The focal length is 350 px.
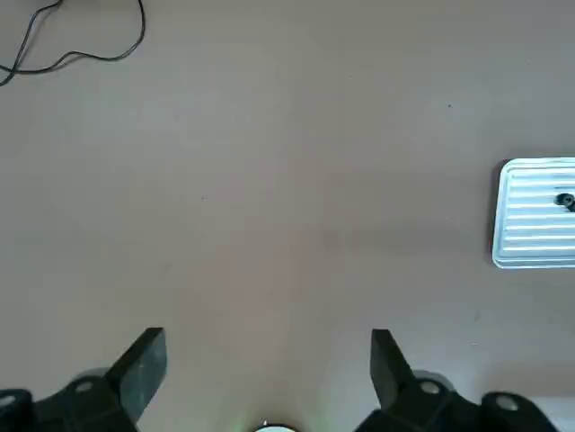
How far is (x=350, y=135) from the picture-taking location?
0.599m

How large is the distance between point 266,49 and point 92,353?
0.666 m

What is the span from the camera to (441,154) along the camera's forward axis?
604mm

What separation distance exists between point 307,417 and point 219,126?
0.604 m

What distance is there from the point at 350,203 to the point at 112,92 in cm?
45.2

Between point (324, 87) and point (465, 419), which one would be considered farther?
point (324, 87)

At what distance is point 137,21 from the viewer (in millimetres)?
564

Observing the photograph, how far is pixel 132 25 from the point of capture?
0.565m

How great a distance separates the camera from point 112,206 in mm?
630

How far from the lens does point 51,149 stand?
609 millimetres

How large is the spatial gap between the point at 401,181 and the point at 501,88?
0.223 meters

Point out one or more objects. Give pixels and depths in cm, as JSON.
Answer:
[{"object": "tray", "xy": [538, 226], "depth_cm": 62.6}]

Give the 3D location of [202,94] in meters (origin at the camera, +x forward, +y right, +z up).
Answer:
(0.587, -0.146, 0.214)

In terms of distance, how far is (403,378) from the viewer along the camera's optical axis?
0.343ft

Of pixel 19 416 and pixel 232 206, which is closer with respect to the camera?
pixel 19 416

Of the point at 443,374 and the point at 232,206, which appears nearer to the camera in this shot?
the point at 232,206

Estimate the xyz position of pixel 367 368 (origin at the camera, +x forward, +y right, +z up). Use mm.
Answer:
(695, 156, -295)

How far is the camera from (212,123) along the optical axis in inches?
23.50
